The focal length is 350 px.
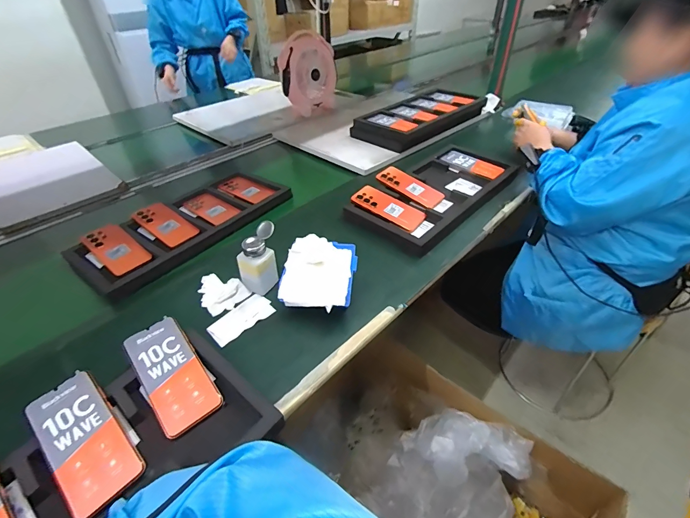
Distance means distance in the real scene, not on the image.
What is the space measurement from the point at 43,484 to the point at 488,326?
46.08 inches

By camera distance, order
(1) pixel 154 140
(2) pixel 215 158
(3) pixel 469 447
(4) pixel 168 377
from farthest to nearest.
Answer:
(1) pixel 154 140 > (2) pixel 215 158 > (3) pixel 469 447 > (4) pixel 168 377

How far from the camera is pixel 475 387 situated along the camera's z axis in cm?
124.0

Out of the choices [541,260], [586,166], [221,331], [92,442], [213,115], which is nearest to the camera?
[92,442]

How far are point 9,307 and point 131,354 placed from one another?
1.708 feet

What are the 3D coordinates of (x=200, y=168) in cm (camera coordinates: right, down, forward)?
(-45.2, -28.4, 107.7)

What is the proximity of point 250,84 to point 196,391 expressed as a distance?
168.3 cm

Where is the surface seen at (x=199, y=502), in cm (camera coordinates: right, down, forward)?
(-12.3, 20.6, 29.4)

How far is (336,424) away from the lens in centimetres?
102.2

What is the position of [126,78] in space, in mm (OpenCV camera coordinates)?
(-1320, -1090, 2078)

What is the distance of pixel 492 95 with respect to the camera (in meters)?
1.25

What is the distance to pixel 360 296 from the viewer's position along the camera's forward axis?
660 mm

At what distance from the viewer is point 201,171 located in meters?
1.08

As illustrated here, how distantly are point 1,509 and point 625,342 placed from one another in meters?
1.15

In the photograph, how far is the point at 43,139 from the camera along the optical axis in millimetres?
1305

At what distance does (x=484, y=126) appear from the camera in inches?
50.35

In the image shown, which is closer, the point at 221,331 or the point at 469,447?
the point at 221,331

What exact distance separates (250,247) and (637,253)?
818 millimetres

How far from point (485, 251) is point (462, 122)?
451 mm

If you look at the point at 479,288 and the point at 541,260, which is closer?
the point at 541,260

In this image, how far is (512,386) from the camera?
1.23 metres

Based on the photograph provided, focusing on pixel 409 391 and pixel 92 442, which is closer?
pixel 92 442

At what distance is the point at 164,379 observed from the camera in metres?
0.48
